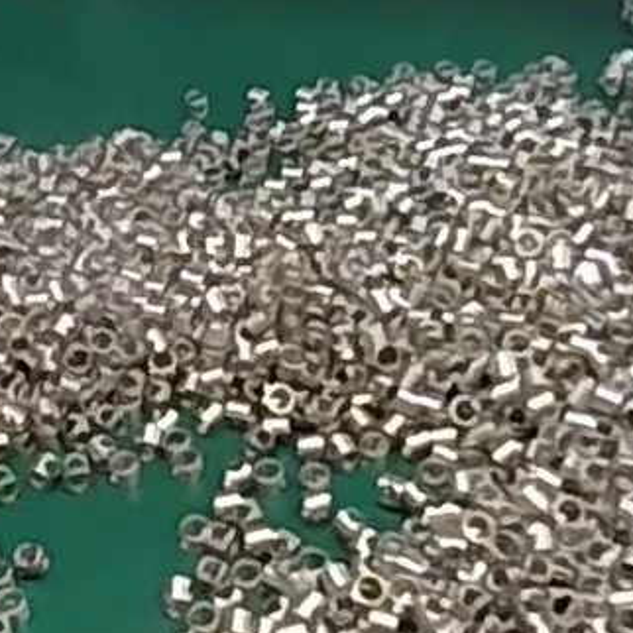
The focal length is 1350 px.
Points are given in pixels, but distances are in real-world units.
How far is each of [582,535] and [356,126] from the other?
0.809 ft

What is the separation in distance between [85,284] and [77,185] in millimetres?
79

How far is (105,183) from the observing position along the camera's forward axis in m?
0.569

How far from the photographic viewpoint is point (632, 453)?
440 millimetres

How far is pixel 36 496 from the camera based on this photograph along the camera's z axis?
1.509 feet

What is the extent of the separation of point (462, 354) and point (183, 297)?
103mm

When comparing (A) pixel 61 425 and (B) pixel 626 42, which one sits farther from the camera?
(B) pixel 626 42

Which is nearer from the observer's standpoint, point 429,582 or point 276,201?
point 429,582

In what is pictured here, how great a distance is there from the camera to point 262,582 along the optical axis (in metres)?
0.421

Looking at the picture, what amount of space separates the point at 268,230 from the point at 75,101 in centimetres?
18.1

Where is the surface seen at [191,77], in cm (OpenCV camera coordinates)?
(-6.4, -12.2, 68.5)

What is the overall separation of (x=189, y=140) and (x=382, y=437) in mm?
197

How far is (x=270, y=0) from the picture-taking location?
720 mm

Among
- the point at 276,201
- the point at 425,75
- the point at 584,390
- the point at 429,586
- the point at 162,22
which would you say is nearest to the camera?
the point at 429,586

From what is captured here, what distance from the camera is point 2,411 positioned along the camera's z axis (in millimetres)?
477

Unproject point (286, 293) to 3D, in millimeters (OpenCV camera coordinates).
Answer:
(-11, -8, 494)

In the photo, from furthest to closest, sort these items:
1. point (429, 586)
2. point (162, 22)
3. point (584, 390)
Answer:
point (162, 22), point (584, 390), point (429, 586)

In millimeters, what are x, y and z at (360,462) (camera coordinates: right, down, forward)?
(15, 49, 459)

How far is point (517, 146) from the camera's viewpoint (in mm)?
584

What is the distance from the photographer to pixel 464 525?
0.426 m

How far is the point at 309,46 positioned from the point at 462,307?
25.5cm

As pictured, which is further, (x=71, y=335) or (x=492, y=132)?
(x=492, y=132)

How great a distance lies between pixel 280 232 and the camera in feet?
1.768
